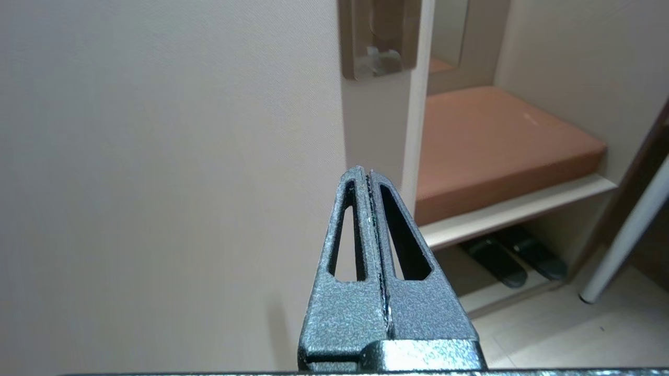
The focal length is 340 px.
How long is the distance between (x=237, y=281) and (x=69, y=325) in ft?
0.599

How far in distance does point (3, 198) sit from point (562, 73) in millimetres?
1112

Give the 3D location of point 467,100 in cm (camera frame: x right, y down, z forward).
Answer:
(39.8, -27.8, 102.5)

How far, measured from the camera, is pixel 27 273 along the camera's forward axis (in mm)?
323

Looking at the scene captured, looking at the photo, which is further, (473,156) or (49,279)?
(473,156)

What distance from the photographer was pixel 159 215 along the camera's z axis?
34.2cm

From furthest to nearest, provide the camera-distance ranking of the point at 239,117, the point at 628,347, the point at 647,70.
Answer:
the point at 628,347
the point at 647,70
the point at 239,117

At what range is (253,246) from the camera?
0.410 metres

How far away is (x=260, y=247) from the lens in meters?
0.415

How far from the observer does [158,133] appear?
0.982ft

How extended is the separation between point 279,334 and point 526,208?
0.610 meters

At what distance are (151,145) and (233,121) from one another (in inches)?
2.95

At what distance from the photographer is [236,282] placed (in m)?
0.430

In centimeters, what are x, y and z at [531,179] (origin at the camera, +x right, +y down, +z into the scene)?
(45.2, -2.9, 78.0)

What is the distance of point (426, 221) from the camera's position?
0.731 meters

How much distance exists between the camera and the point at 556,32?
2.874ft

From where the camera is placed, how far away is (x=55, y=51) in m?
0.242

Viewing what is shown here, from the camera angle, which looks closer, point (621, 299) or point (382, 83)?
point (382, 83)

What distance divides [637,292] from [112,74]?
1.414 m

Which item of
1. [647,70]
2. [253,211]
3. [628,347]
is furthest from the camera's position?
[628,347]

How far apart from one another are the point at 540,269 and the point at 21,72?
1198mm

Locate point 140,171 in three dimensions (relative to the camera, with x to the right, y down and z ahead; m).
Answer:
(-0.180, -0.019, 0.312)

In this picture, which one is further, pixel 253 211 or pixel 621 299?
pixel 621 299
